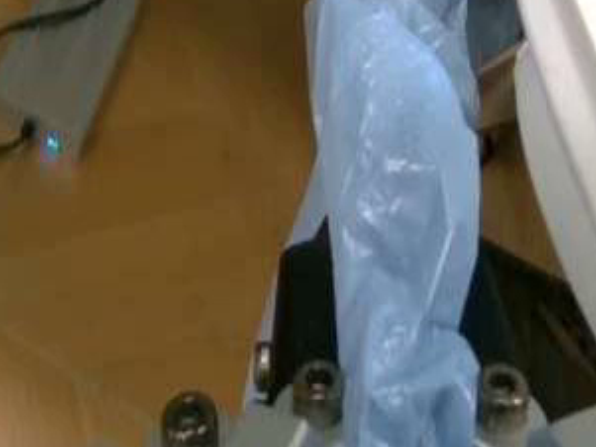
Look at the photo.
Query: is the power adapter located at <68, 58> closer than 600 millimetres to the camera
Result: No
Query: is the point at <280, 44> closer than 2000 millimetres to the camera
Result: Yes
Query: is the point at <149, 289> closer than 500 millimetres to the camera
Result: No
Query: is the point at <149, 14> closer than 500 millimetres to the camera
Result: No
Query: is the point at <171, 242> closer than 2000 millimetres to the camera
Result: Yes
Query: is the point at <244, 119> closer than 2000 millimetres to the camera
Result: Yes
